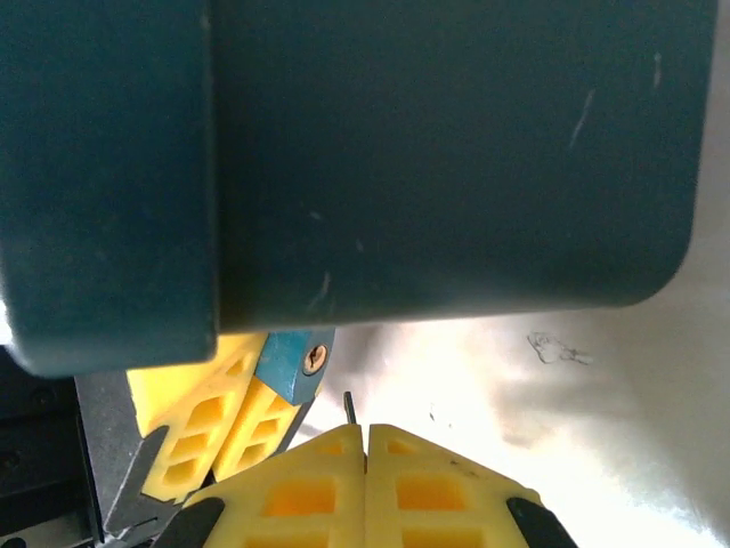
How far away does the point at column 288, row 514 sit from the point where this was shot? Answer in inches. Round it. It's about 3 inches away.
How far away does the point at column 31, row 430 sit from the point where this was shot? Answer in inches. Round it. It's about 5 inches away.
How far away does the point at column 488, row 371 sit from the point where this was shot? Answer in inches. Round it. It's about 5 inches away.
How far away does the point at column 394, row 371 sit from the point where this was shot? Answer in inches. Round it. It's about 7 inches away.
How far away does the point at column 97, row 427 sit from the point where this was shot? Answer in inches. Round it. It's about 5 inches away.
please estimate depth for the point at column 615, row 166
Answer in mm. About 62 millimeters from the camera.
